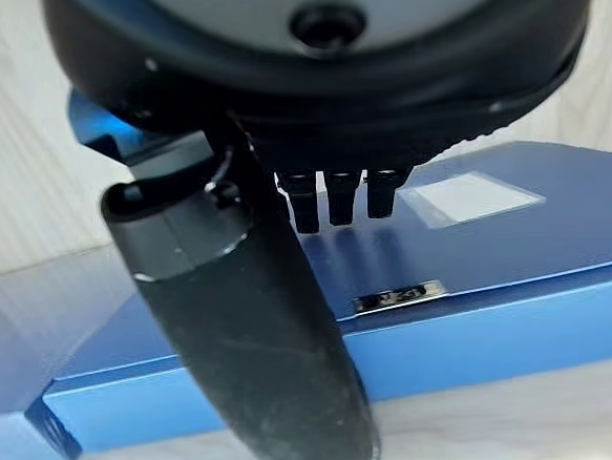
Comparing the spot at pixel (x=155, y=400) and the spot at pixel (x=315, y=369), the more distant object is the spot at pixel (x=155, y=400).
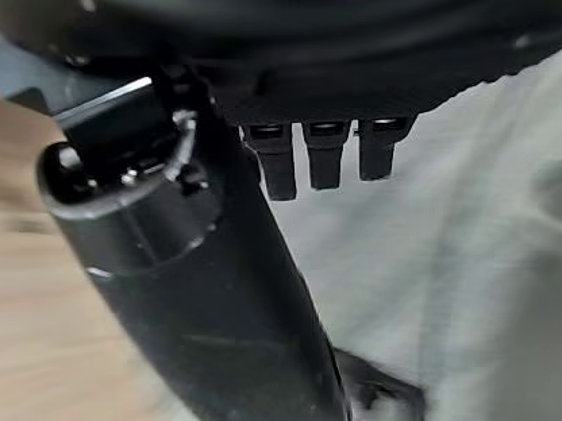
Comparing the spot at pixel (x=54, y=410) and the spot at pixel (x=345, y=317), the more distant object is the spot at pixel (x=345, y=317).
